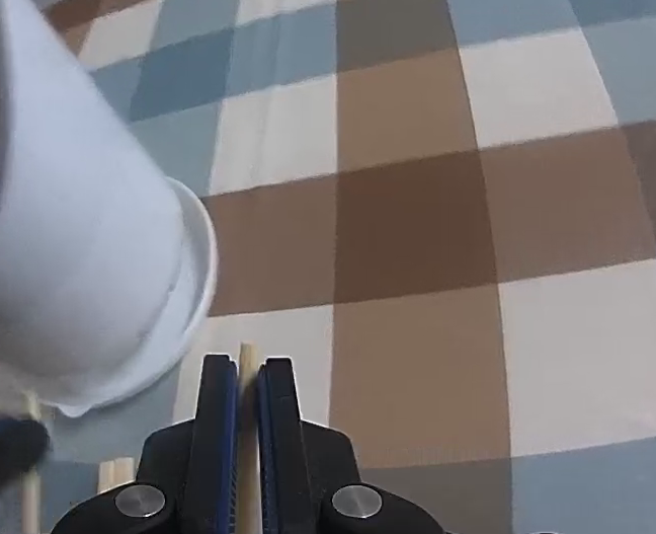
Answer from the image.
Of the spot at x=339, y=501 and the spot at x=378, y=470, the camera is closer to the spot at x=339, y=501.
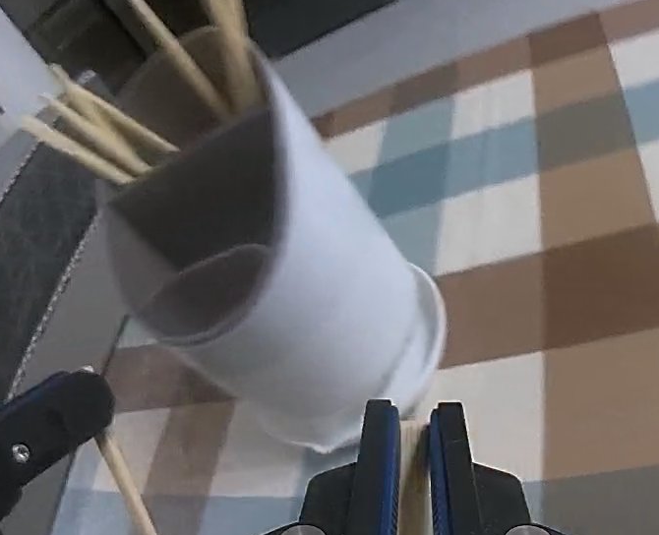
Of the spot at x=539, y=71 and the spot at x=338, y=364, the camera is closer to the spot at x=338, y=364.
